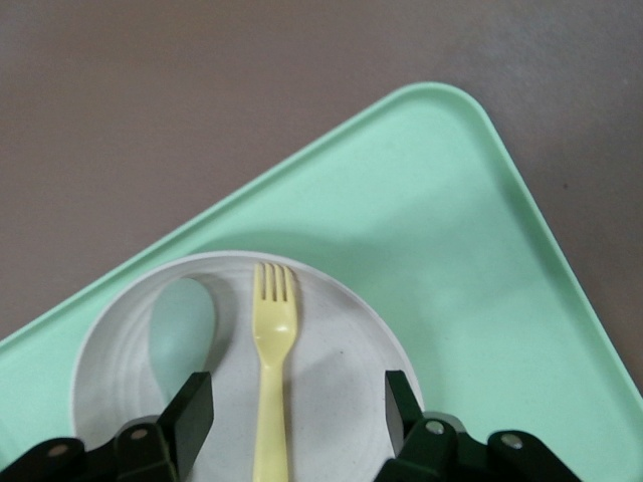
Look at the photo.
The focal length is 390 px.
Relative to where the gripper currently aims, the tray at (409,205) lies 5.8 centimetres right and 7.4 centimetres up.
Centering the claw on the fork means moving it 1.7 centimetres left and 2.2 centimetres up.
Straight-line range from the fingertips to the plate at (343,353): 6.4 centimetres.
Looking down the gripper's axis, the fingertips are behind the fork by 5.7 centimetres.
